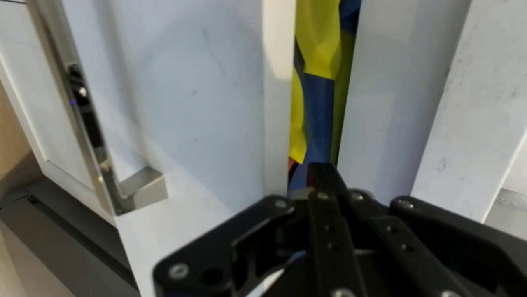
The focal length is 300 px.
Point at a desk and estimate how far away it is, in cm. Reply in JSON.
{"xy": [461, 103], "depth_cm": 16.0}
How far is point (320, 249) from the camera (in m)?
0.088
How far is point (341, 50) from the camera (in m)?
0.191
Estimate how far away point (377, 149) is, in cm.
20.8
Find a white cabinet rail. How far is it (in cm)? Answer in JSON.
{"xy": [387, 103], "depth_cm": 19.1}
